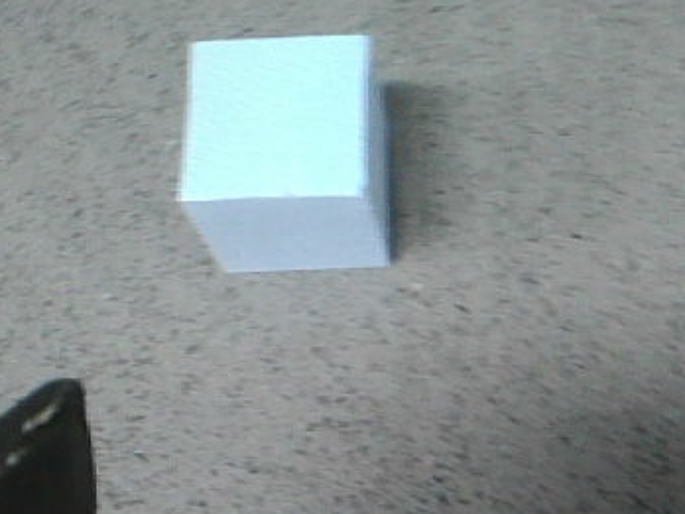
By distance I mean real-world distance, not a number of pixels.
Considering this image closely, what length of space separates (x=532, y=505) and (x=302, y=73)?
156 mm

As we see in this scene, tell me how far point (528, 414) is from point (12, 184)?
212mm

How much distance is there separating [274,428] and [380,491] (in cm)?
4.2

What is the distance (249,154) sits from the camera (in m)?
0.305

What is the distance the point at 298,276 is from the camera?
1.158ft

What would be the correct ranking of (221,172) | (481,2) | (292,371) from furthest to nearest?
(481,2) > (292,371) > (221,172)

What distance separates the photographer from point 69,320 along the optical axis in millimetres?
357

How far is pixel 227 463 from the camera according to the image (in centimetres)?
33.0

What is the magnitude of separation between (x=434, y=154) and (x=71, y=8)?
16.9cm

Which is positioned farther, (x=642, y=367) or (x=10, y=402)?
(x=10, y=402)

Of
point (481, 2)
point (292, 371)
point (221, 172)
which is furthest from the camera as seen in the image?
point (481, 2)

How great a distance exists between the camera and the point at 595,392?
0.322 metres

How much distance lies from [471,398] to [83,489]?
22.4 cm

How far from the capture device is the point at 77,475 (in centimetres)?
11.4

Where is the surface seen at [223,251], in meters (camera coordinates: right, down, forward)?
(-0.041, -0.002, 0.338)

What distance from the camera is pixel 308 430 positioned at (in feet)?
1.085

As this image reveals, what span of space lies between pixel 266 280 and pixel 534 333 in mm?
97

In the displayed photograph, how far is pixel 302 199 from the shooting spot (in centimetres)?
29.9

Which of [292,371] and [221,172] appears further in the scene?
[292,371]

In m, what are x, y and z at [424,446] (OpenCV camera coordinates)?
(0.027, 0.062, 0.323)

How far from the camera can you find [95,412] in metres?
0.343

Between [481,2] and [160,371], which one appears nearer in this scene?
[160,371]

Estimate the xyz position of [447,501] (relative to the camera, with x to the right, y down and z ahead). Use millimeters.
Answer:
(34, 78, 316)
